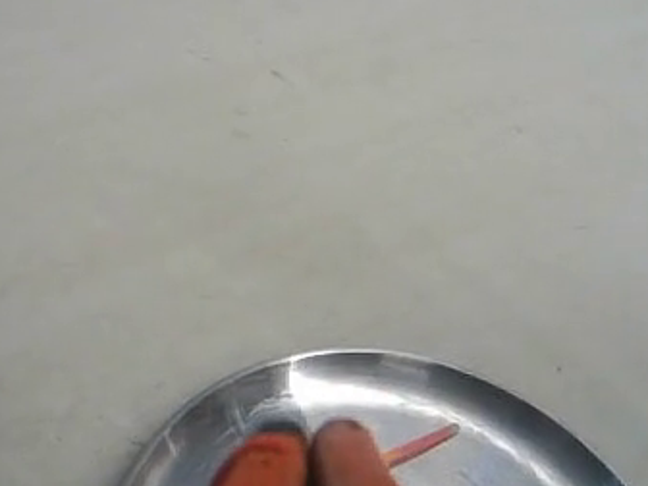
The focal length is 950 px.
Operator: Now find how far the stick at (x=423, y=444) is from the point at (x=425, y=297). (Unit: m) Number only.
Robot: 0.104
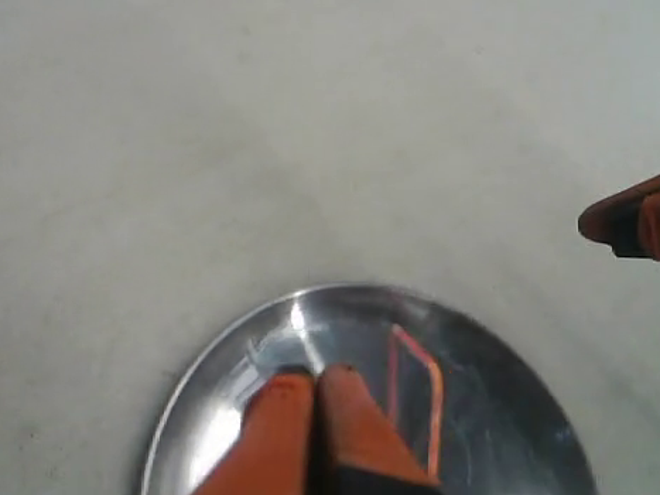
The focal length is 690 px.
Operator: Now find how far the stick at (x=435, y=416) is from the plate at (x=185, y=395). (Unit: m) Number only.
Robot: 0.152
